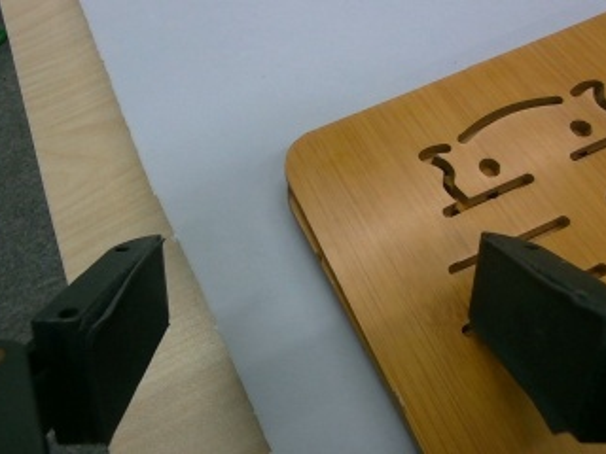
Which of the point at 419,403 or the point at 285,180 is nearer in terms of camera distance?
the point at 419,403

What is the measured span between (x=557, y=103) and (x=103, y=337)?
0.495ft

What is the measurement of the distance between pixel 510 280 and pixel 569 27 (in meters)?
0.12

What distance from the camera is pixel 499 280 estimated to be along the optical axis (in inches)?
3.24

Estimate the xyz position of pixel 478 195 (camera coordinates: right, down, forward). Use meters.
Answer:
(0.052, -0.009, 0.124)

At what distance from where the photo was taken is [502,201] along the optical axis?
0.12 m

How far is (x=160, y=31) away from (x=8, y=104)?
117.2 cm

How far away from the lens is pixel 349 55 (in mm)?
161

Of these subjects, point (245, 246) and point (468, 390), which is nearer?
point (468, 390)

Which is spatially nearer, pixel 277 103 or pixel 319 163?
pixel 319 163

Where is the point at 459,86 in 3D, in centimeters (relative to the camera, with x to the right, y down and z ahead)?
(5.3, -4.8, 14.0)

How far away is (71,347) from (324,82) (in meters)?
0.13

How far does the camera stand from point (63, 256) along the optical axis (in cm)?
15.3

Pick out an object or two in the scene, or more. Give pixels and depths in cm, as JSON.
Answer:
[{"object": "wooden trivet", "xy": [387, 239], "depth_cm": 11.9}]

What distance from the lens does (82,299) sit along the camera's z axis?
2.57 inches

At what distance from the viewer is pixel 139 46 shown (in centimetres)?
17.1

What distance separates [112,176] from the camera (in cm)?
16.6

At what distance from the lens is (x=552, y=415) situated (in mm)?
72
